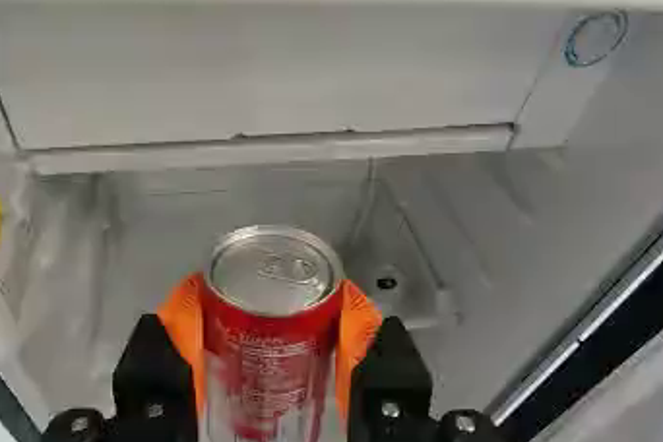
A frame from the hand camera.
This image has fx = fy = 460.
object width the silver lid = 0.052 m
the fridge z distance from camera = 0.337 m
